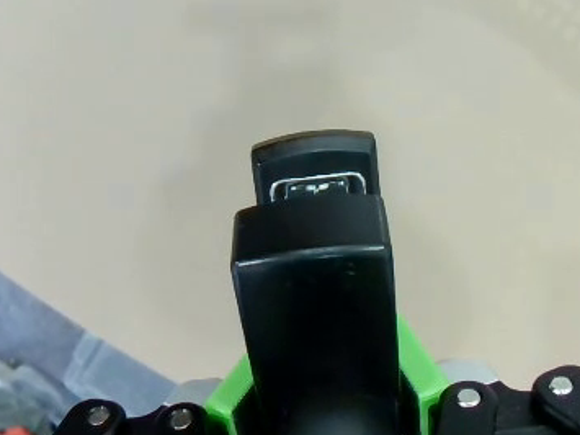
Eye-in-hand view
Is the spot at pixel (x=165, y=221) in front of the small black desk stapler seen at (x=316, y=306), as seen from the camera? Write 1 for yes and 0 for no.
0
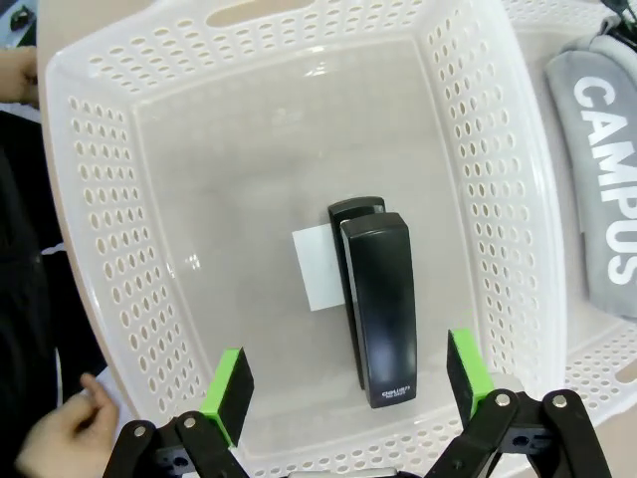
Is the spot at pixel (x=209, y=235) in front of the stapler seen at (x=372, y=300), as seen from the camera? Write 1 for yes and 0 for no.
0
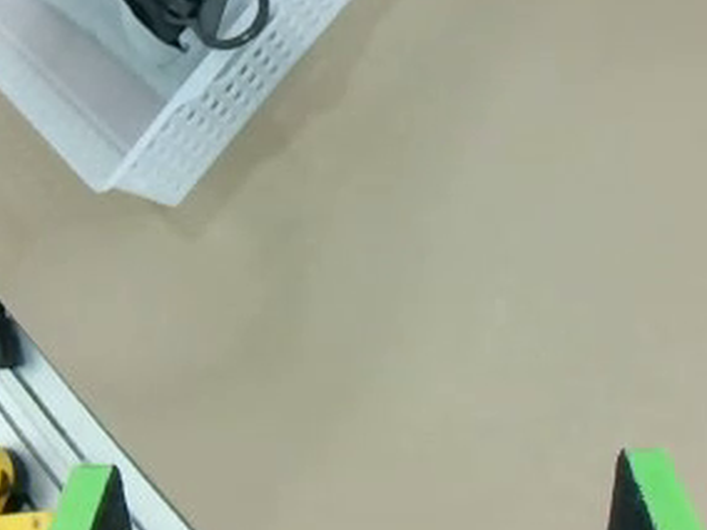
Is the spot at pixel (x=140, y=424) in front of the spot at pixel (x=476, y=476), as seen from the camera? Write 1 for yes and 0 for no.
0
